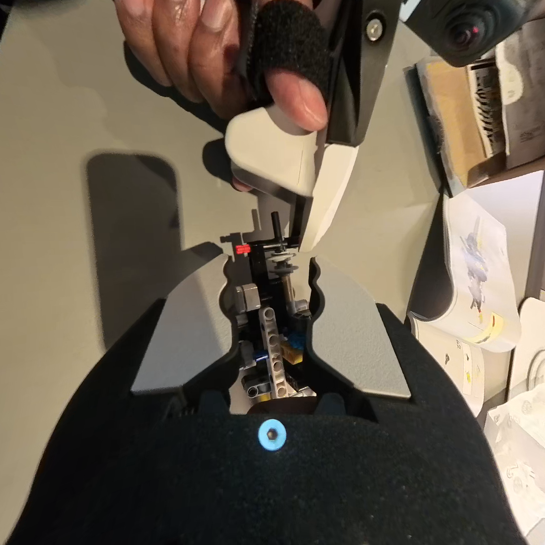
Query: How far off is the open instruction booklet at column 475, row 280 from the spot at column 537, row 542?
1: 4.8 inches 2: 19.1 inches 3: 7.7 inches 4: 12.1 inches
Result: 2: 19.1 inches
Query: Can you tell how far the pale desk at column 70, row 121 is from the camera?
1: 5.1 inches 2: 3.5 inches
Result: 1: 5.1 inches
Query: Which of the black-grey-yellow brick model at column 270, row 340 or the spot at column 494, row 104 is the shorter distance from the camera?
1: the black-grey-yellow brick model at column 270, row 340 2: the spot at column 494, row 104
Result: 1: the black-grey-yellow brick model at column 270, row 340
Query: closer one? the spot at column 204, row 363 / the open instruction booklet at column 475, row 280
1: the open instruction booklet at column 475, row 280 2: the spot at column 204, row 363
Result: 2: the spot at column 204, row 363
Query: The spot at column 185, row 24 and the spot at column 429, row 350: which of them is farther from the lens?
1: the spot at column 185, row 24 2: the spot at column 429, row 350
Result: 2: the spot at column 429, row 350
